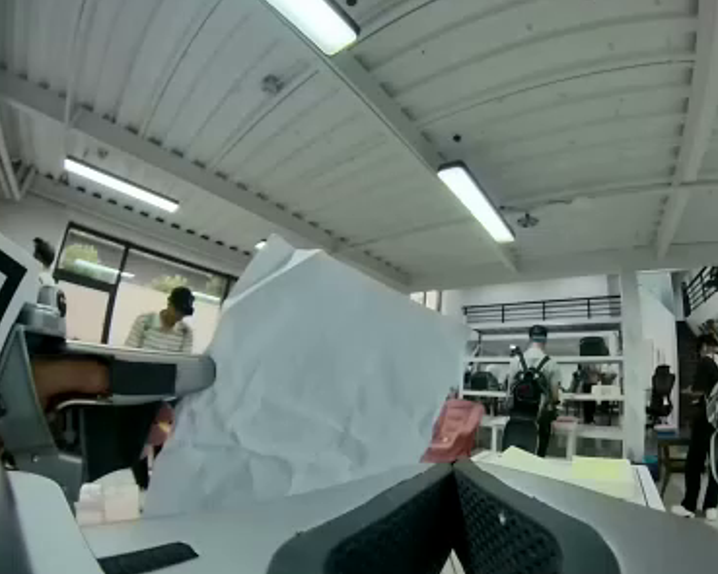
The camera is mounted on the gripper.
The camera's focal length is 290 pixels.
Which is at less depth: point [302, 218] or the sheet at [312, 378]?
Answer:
the sheet at [312, 378]
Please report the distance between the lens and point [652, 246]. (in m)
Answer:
2.442m
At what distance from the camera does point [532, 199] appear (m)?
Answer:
2.448m
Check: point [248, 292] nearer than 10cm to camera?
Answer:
no
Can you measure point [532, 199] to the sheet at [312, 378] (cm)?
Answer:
292.2cm
